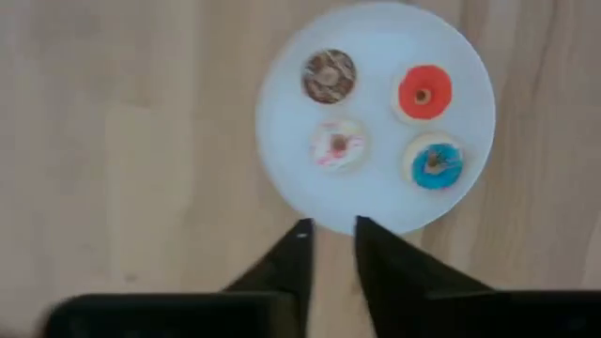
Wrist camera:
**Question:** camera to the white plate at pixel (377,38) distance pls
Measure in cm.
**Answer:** 24.7 cm

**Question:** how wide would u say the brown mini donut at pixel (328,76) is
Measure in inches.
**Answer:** 1.8 in

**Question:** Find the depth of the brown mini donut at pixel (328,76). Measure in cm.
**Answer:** 25.9 cm

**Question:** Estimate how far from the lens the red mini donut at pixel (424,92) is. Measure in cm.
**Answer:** 25.0 cm

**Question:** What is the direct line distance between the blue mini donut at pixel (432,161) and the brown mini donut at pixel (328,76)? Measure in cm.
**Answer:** 11.5 cm

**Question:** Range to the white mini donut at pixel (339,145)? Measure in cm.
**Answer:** 27.2 cm

